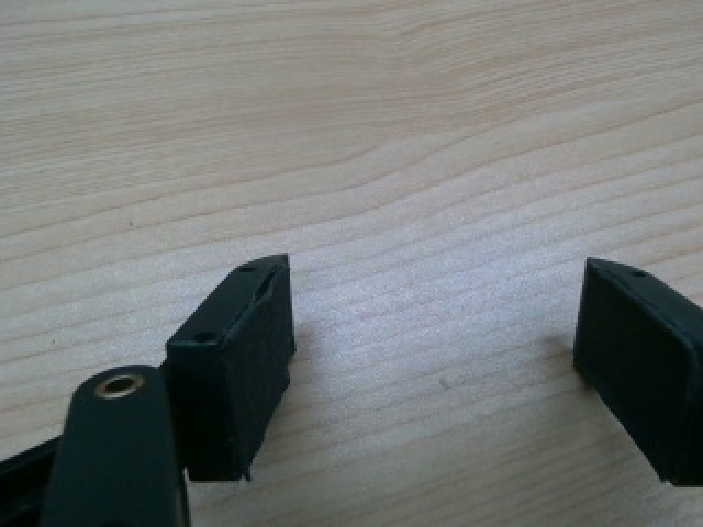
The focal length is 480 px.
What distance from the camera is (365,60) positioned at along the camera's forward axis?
15.8 cm

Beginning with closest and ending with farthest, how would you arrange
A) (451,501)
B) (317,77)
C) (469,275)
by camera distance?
(451,501)
(469,275)
(317,77)

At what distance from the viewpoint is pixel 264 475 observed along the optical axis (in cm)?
9.8

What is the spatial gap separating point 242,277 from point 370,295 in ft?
0.132

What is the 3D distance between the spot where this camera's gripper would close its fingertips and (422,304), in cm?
0.3

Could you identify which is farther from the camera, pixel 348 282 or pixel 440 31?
pixel 440 31

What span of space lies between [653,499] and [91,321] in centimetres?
12.8

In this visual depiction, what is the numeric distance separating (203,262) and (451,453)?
7.5 cm

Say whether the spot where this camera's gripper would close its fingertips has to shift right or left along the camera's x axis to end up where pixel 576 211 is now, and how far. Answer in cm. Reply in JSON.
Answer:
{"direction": "right", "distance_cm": 4.2}

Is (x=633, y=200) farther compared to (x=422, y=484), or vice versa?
(x=633, y=200)

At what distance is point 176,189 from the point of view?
13.5 cm

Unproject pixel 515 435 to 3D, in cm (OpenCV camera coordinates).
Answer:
(3.4, 3.6, 9.7)

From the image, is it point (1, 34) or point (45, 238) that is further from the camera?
point (1, 34)

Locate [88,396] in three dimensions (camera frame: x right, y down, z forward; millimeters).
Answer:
(-33, 17, 62)

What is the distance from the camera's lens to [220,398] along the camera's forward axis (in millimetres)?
66

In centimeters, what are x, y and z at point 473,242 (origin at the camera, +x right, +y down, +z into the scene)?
(3.2, -0.5, 12.1)

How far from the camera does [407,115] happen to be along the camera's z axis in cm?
14.4

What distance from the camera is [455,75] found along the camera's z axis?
152 mm

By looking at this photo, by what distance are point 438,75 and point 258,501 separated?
13.0cm

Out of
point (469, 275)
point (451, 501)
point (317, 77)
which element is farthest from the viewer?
point (317, 77)

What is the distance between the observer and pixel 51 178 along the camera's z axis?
140 millimetres

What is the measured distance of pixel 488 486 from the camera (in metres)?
0.093

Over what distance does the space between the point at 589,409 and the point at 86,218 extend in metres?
0.133

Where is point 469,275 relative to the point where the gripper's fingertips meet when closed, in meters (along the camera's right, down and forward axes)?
(0.011, -0.005, 0.004)

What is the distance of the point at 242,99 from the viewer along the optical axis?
15.1 centimetres

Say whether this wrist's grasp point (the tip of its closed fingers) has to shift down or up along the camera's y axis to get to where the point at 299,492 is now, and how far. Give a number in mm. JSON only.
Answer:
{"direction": "down", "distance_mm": 38}

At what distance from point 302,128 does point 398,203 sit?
4.0 centimetres
